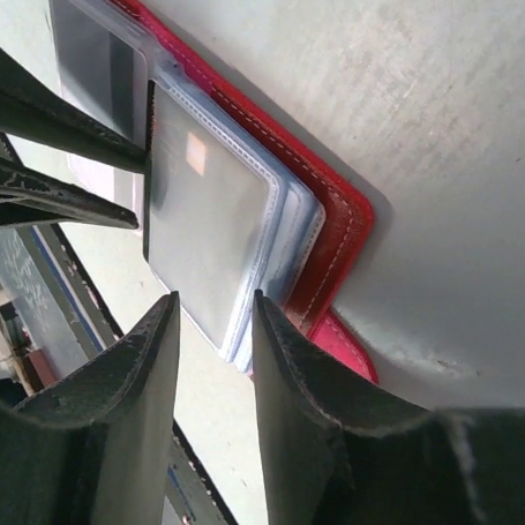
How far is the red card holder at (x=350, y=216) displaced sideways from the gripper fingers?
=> right: 3.2cm
